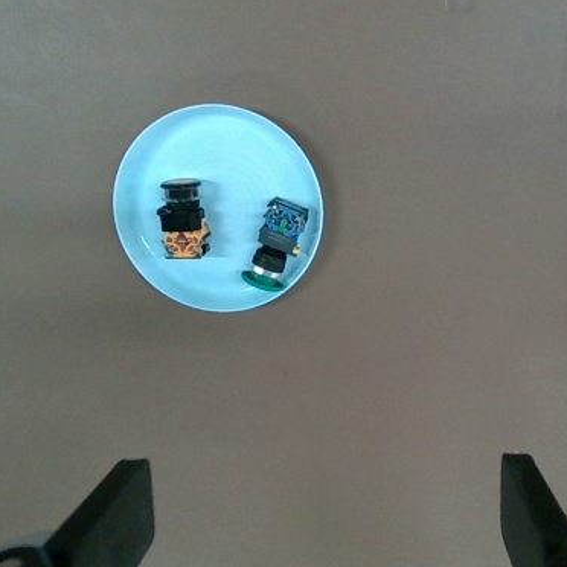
Starting from the middle of the photo, should the arm slide left or right to avoid the orange switch @ column 185, row 220?
[1] right
[2] left
[1] right
To grab the blue-green switch @ column 276, row 243 from the side while staying clear of the orange switch @ column 185, row 220, approach from its left or right side, camera's view?
[1] right
[2] left
[1] right
